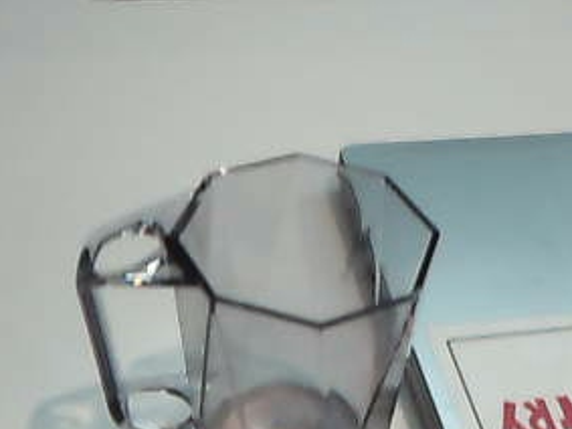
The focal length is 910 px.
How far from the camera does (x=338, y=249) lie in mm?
303

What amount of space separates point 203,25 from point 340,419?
35.7cm

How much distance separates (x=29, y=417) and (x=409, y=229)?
0.16 meters

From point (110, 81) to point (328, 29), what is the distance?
0.15 m

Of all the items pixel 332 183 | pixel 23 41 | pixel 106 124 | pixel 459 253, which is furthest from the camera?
pixel 23 41

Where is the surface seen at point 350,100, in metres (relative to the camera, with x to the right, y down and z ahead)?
(0.037, -0.064, 0.528)

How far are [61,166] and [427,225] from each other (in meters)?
0.24

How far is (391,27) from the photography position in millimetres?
600

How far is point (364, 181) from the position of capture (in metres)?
0.29

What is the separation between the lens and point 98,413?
0.34 m

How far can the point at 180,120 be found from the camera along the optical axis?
0.50 meters

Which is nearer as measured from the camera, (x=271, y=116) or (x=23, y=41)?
(x=271, y=116)

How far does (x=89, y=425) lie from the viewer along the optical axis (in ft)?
1.11

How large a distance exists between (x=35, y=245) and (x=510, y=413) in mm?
221

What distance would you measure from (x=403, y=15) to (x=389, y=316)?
0.40 m

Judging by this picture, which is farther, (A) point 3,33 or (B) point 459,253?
(A) point 3,33

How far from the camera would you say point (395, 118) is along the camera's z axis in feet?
1.70

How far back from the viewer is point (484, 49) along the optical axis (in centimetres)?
58.6

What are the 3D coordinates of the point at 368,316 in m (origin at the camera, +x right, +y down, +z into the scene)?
(0.022, 0.028, 0.247)

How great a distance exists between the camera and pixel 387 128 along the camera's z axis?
50.8 cm

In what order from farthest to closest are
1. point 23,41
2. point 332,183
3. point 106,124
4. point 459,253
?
point 23,41 → point 106,124 → point 459,253 → point 332,183

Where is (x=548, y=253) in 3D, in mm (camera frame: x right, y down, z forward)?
(116, 17, 399)

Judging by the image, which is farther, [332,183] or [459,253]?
[459,253]
